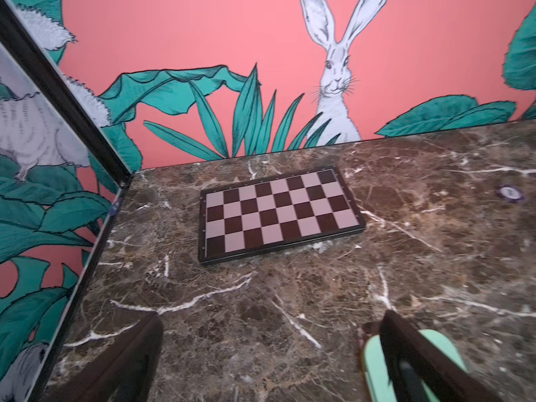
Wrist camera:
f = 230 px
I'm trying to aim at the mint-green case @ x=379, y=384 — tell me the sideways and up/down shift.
right: 12.5 cm, then down: 20.8 cm
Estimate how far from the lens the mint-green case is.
25.6 cm
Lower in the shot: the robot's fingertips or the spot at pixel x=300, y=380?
the spot at pixel x=300, y=380
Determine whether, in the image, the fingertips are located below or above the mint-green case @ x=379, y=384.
above
